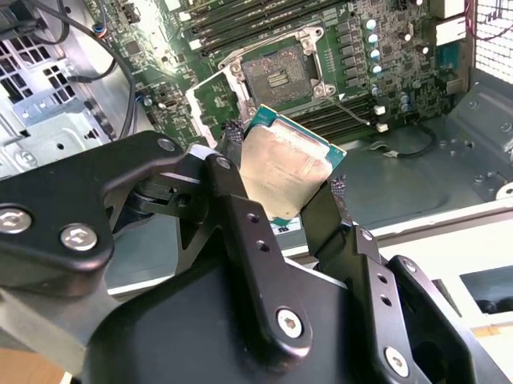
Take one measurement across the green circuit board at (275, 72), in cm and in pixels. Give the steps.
Real span ~ 30.9 cm
Edges: (132, 72), (453, 72)
Apparent span = 453 - 132 = 321 px
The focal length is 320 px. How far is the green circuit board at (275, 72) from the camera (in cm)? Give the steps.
Distance from the camera = focal length * real span / apparent span = 320 * 30.9 / 321 = 30.8 cm
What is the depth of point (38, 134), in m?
0.26
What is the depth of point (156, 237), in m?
0.33
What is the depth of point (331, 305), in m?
0.08
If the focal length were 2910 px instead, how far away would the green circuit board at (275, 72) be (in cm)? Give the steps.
Distance from the camera = focal length * real span / apparent span = 2910 * 30.9 / 321 = 280.1 cm
